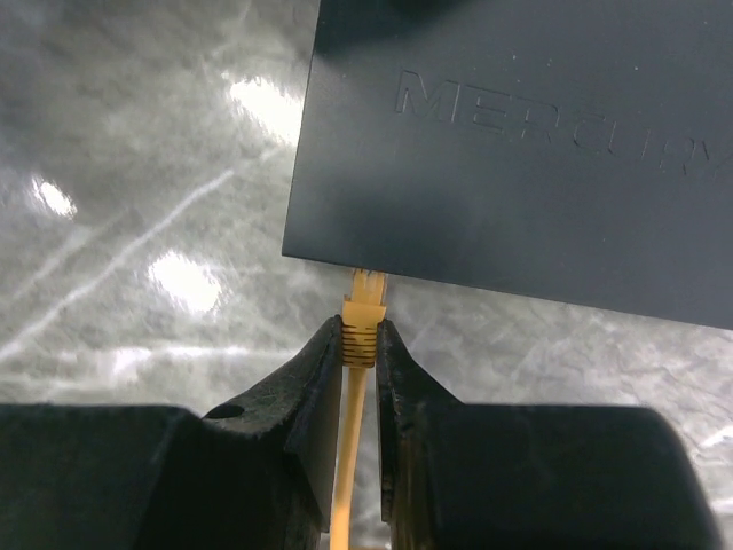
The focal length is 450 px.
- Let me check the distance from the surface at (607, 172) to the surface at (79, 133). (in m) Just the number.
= 0.162
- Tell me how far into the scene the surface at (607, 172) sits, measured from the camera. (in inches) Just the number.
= 5.3
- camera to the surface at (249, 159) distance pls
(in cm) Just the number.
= 14.5
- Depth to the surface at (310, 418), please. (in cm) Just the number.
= 7.7
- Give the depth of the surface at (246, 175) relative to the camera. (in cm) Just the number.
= 14.6
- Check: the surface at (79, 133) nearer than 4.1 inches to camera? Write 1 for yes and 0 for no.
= 0
